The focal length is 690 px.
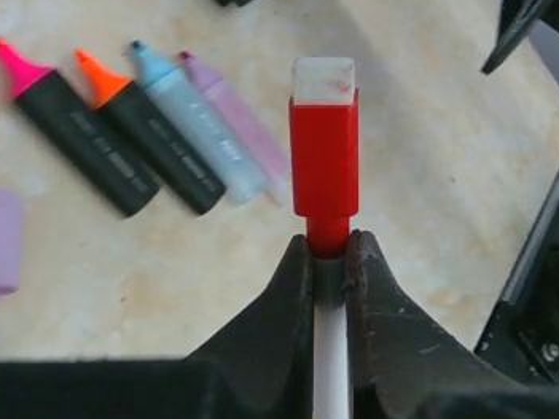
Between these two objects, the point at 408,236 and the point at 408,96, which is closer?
the point at 408,236

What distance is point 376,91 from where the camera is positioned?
0.499 m

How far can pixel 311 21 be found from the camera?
1.567 feet

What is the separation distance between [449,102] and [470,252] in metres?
0.133

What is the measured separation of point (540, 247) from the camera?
1.810ft

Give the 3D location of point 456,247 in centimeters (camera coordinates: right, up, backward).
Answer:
(12.8, -2.7, -49.1)

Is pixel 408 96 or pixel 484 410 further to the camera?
pixel 408 96

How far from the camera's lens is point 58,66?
0.337m

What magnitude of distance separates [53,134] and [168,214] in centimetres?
6.8

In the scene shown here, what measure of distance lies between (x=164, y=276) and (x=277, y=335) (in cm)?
24.7

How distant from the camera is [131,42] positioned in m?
0.371

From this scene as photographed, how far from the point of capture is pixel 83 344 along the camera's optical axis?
298 mm

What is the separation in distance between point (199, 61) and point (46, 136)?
104 millimetres

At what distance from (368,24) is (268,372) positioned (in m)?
0.479

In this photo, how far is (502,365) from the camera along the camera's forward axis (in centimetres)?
46.7

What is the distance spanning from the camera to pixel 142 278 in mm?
327

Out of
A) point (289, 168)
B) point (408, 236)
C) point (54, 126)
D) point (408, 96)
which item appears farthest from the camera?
point (408, 96)

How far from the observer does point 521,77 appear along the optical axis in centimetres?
66.7

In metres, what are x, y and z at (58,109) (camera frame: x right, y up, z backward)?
(-0.098, 0.045, -0.312)

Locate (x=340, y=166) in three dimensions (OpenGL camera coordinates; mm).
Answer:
(11, 8, -128)

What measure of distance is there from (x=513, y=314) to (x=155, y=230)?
28.7 cm

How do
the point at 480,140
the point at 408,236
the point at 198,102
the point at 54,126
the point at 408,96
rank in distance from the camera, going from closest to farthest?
the point at 54,126 → the point at 198,102 → the point at 408,236 → the point at 408,96 → the point at 480,140

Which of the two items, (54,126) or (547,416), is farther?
(54,126)
